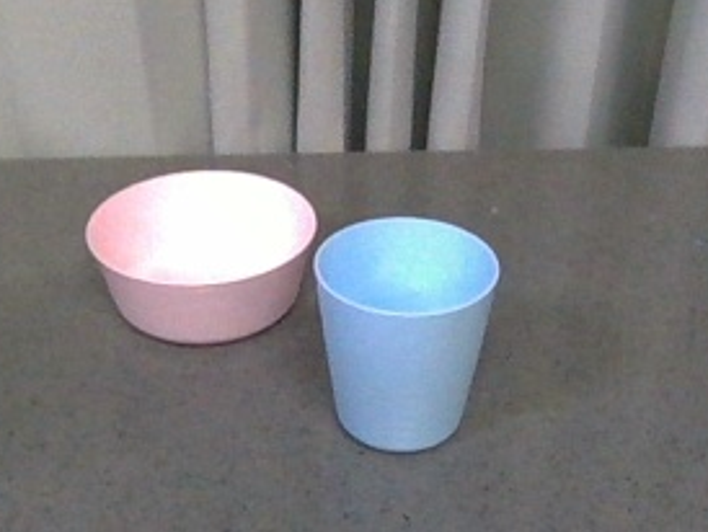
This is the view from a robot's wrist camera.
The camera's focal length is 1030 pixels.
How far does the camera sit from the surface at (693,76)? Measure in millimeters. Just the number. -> 719
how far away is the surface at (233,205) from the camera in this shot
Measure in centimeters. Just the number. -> 59.1
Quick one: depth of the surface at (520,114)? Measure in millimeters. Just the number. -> 743
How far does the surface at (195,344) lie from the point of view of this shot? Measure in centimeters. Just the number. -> 52.3
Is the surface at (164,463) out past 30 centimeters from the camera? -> Yes
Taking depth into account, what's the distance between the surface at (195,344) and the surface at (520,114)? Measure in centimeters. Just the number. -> 33.0
